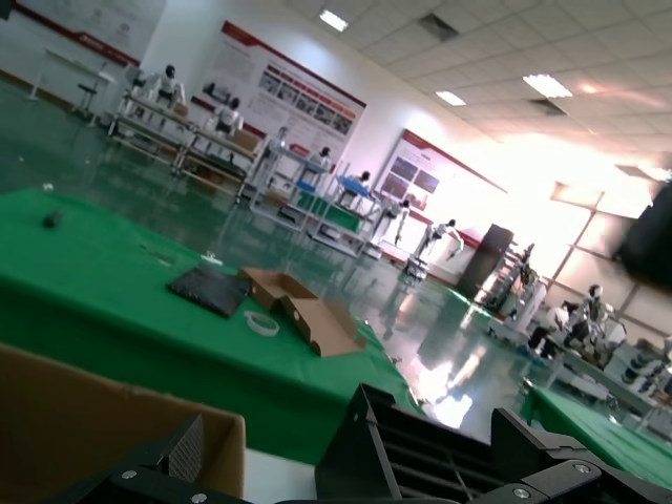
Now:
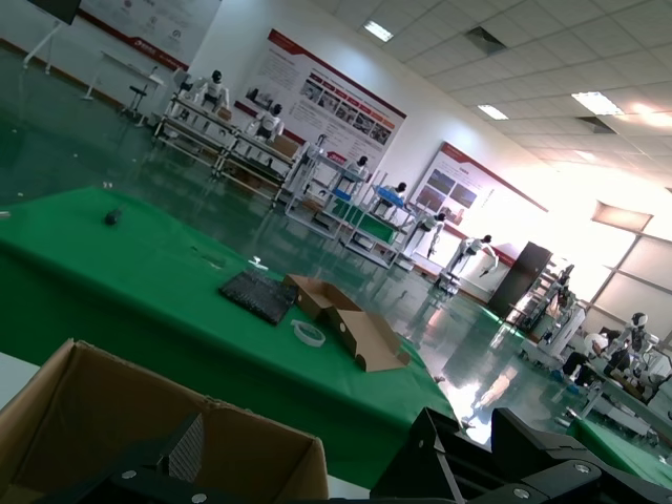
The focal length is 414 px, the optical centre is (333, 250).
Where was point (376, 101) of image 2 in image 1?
[335, 91]
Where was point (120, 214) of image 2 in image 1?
[60, 216]
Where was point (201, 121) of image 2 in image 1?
[156, 118]
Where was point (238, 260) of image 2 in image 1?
[190, 256]
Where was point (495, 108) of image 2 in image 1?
[452, 94]
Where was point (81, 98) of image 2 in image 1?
[25, 98]
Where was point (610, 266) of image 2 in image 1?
[569, 242]
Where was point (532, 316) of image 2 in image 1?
[498, 295]
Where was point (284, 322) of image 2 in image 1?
[236, 314]
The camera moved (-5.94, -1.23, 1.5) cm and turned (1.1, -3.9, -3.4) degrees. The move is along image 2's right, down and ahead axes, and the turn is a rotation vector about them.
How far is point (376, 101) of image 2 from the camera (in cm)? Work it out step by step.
Same point in image 1: (335, 91)
Lens distortion: small
With the camera's turn undone = (335, 91) rotated by (-1.1, 3.9, 3.4) degrees = (372, 101)
Disparity in x = 372 - 376 = -4 px, too small to triangulate
Depth ≈ 767.9 cm
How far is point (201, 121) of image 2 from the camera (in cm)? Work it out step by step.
Same point in image 1: (156, 118)
Lens distortion: small
With the camera's turn undone = (156, 118) rotated by (-1.1, 3.9, 3.4) degrees = (197, 121)
Disparity in x = 197 - 201 = -4 px, too small to triangulate
Depth ≈ 676.9 cm
